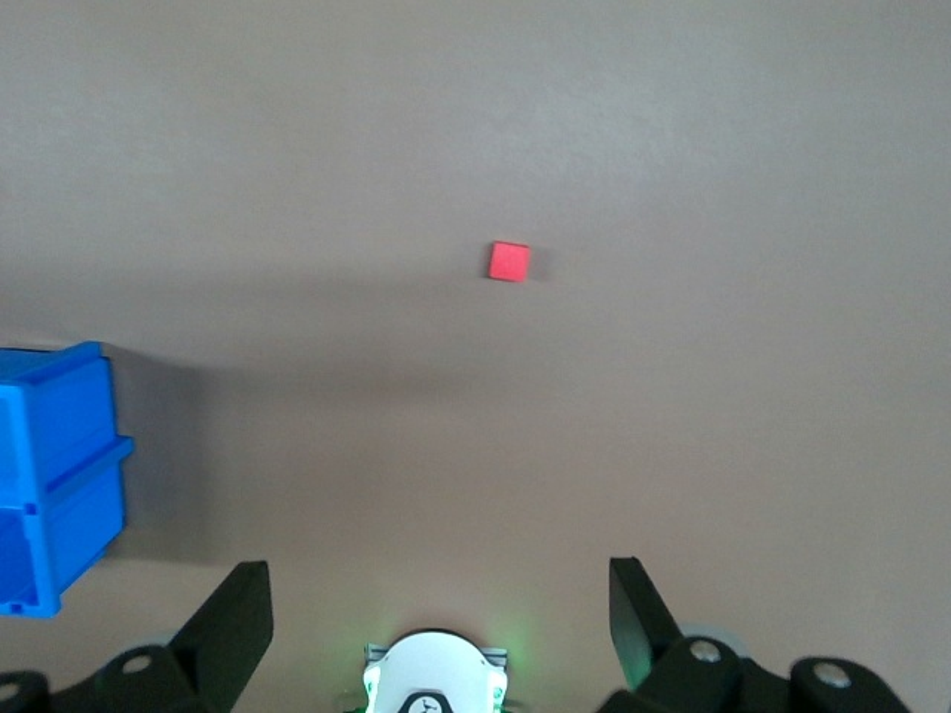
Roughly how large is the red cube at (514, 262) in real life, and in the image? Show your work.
Actual span: about 4.0 cm
Edges: (490, 259), (528, 265)
Span in the image = sqrt((528 - 490)^2 + (265 - 259)^2) = 38 px
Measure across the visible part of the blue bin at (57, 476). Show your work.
Actual span: about 25.4 cm
Edges: (66, 348), (66, 588)
Span in the image = 588 - 348 = 240 px
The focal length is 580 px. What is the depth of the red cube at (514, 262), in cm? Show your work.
Depth = focal length * actual span / span in the image = 580 * 4.0 / 38 = 61.1 cm
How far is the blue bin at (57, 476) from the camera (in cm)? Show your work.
Depth = focal length * actual span / span in the image = 580 * 25.4 / 240 = 61.4 cm
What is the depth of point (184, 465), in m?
0.70
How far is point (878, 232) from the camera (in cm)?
58.6
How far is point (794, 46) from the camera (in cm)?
54.2
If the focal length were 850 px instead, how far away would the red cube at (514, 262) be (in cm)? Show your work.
Depth = focal length * actual span / span in the image = 850 * 4.0 / 38 = 89.5 cm
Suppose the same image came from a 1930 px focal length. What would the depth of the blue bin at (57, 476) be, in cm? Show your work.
Depth = focal length * actual span / span in the image = 1930 * 25.4 / 240 = 204.3 cm
